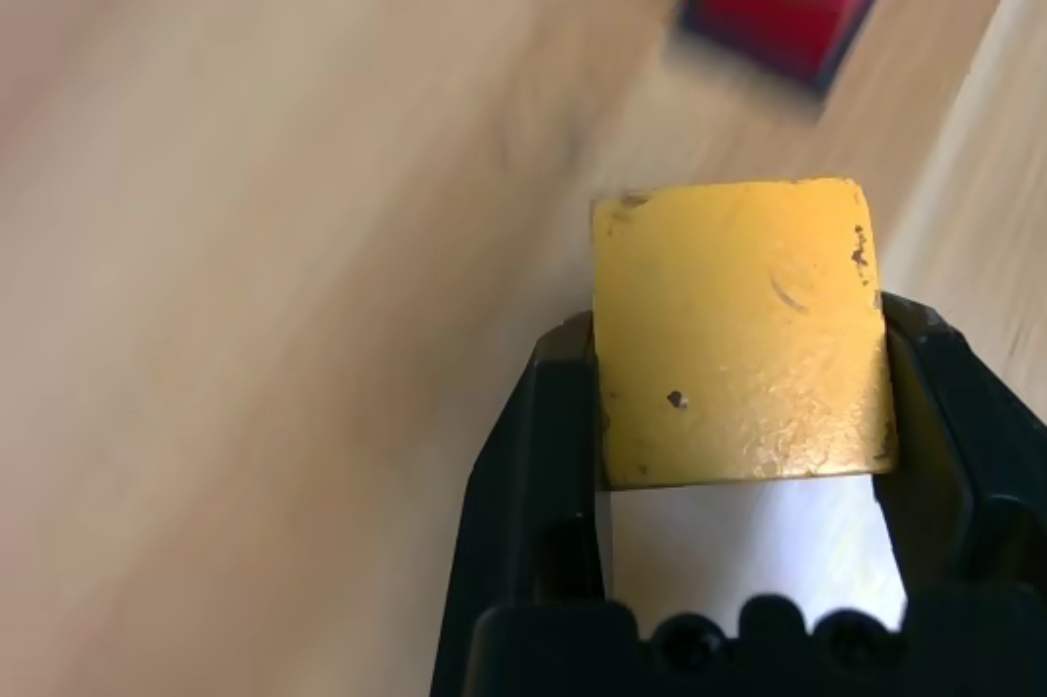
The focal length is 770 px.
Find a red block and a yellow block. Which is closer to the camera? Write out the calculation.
Red block: at (797, 24), depth ~ 20.8 cm
Yellow block: at (740, 337), depth ~ 10.4 cm
Depths: 10.4 < 20.8
Answer: yellow block
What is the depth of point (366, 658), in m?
0.185
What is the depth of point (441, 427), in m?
0.200
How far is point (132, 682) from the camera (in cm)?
18.4
